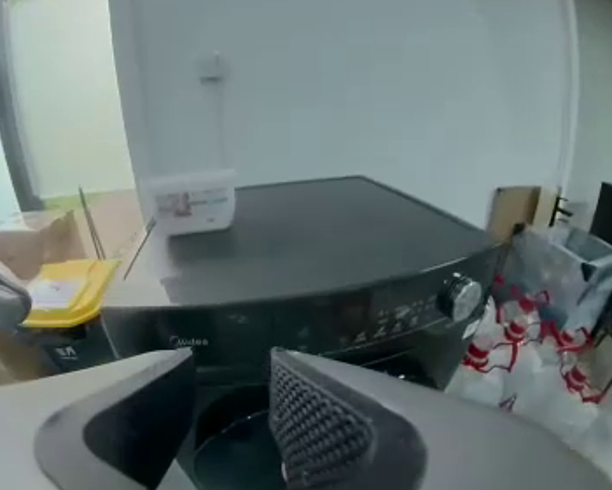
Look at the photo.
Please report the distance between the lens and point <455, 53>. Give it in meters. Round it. Seen from the camera, point <455, 53> lies at a depth of 0.97 m.
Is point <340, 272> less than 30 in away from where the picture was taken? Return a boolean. True
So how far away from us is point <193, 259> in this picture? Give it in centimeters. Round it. Measured from the camera, point <193, 259> is 37 cm away.
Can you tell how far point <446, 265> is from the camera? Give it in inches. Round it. The depth of point <446, 265> is 14 in.
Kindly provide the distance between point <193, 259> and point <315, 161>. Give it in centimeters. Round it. The distance of point <193, 259> from point <315, 161> is about 82 cm.
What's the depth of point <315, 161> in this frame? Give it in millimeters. The camera is separated from point <315, 161> by 1068 mm.
